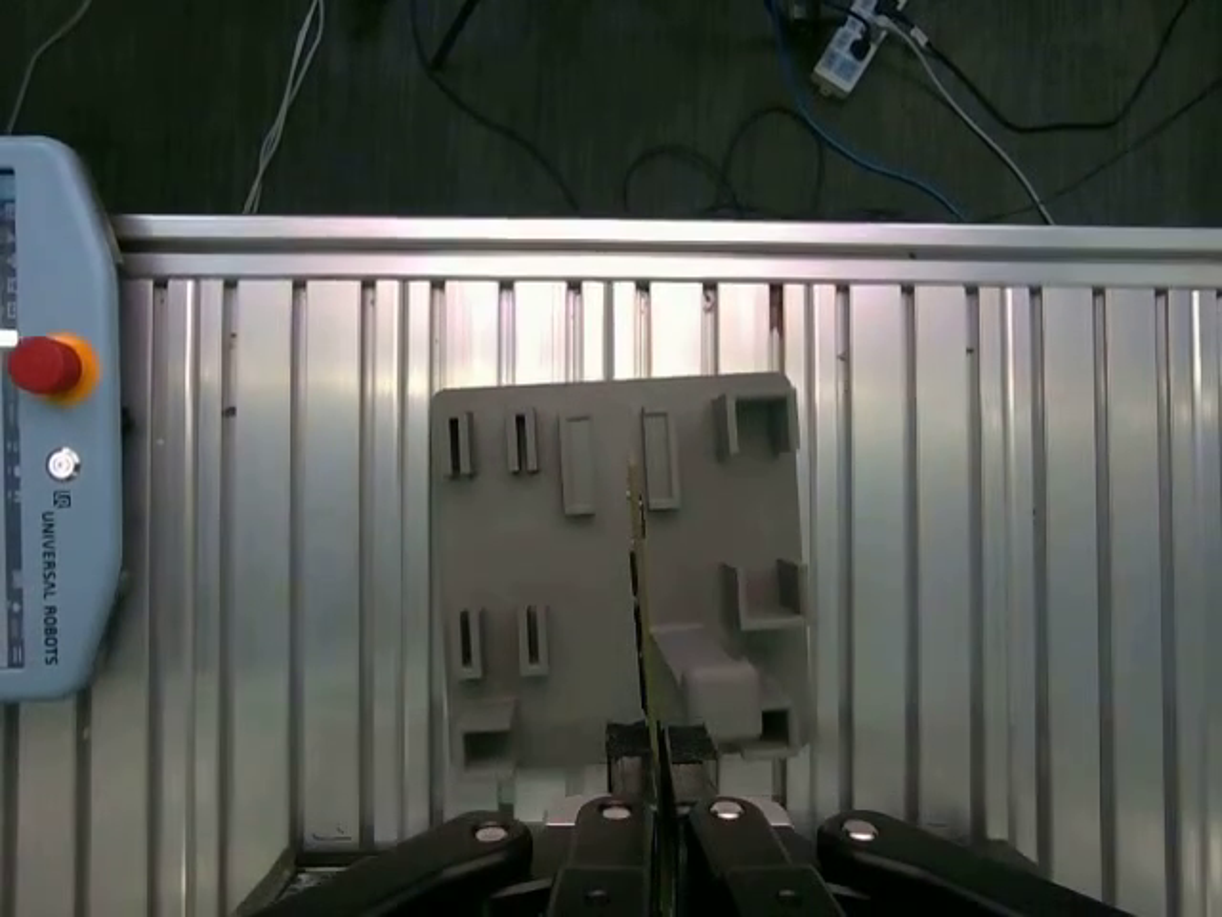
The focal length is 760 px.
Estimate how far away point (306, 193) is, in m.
1.279
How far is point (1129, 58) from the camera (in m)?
1.359
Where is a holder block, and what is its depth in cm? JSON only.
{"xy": [556, 554], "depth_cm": 43.0}
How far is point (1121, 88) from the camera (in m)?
1.356
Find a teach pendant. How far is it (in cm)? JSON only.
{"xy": [48, 423], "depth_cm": 38.9}
